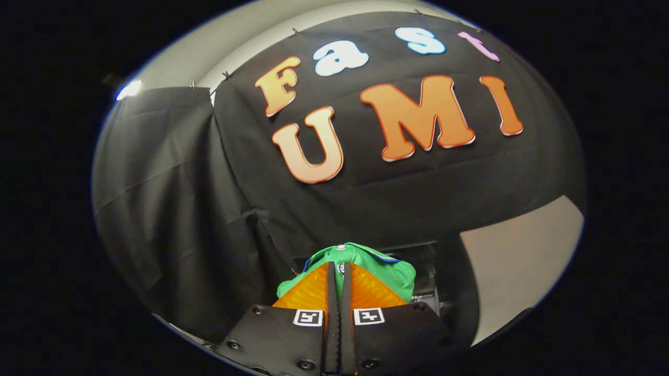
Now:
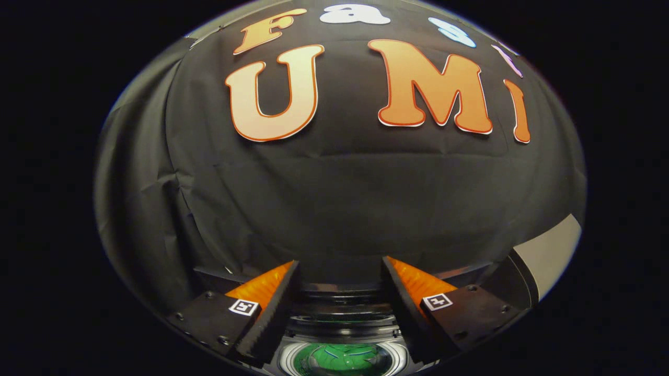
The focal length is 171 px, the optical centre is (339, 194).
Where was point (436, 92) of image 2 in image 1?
[418, 124]
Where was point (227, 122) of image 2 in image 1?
[284, 170]
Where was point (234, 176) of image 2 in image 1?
[299, 206]
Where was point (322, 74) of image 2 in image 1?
[339, 131]
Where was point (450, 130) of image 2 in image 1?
[437, 151]
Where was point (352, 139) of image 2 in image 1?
[370, 174]
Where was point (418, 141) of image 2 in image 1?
[415, 165]
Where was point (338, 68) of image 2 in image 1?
[347, 124]
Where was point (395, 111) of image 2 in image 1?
[392, 149]
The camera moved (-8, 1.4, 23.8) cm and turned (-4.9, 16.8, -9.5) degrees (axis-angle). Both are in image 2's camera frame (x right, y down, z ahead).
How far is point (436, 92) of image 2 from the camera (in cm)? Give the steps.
Match in image 1: (418, 124)
Lens distortion: too large to triangulate
Estimated depth ≈ 30.8 cm
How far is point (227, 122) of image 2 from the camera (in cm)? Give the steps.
Match in image 1: (284, 170)
Lens distortion: too large to triangulate
Estimated depth ≈ 40.5 cm
